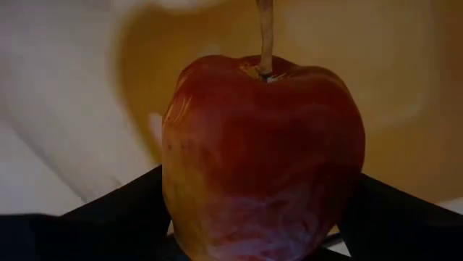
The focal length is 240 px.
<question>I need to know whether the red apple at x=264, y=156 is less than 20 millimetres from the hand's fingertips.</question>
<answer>nope</answer>
